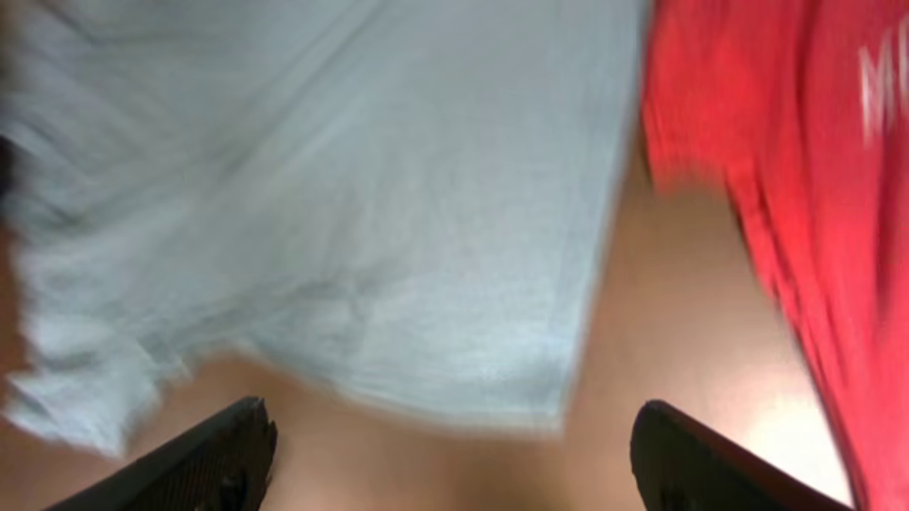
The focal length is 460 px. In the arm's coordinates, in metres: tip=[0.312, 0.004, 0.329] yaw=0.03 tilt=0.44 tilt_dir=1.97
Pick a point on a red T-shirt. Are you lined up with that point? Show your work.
Red T-shirt: at (777, 85)
Spot straight below the gripper: (512, 284)
Error right in the image ≈ 0.213 m
Error up in the image ≈ 0.168 m
Image right, in the arm's axes = (cos(yaw), sin(yaw)) = (cos(0.03), sin(0.03)) = (1.000, 0.030)
Image up, in the arm's axes = (-sin(yaw), cos(yaw)) = (-0.030, 1.000)
Move = error right × image right + error up × image up = 0.213 × (1.000, 0.030) + 0.168 × (-0.030, 1.000) = (0.208, 0.174) m
New position = tip + move = (0.312, 0.004) + (0.208, 0.174) = (0.520, 0.178) m
Distance to move = √(0.208² + 0.174²) = 0.271 m
Lined up (within 0.02 m)? 0.271 ≥ 0.02, so no
